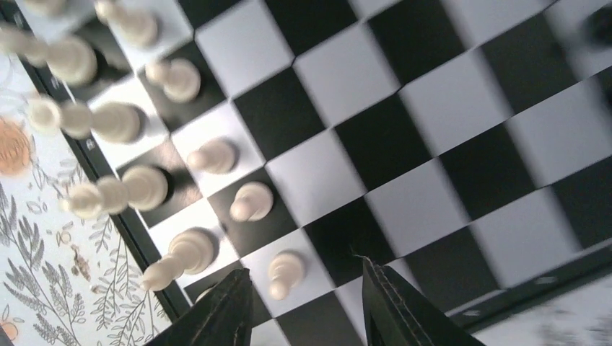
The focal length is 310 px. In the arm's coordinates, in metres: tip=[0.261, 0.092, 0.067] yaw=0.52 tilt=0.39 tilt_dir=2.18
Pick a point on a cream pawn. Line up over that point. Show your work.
Cream pawn: pixel (285, 274)
Spot straight below the gripper: (318, 248)
Offset right in the image ≈ -0.013 m
Offset up in the image ≈ -0.008 m
Image right, in the arm's axes = (cos(yaw), sin(yaw)) = (cos(0.52), sin(0.52)) = (0.868, 0.497)
Image up, in the arm's axes = (-sin(yaw), cos(yaw)) = (-0.497, 0.868)
Move = offset right · image right + offset up · image up = -0.013 · (0.868, 0.497) + (-0.008) · (-0.497, 0.868) = (-0.007, -0.013) m
Target = tip + move = (0.261, 0.092) + (-0.007, -0.013) = (0.254, 0.079) m
Length of the move = √((-0.007)² + (-0.013)²) = 0.015 m
Lined up before moving (within 0.02 m)? 0.015 < 0.02, so yes
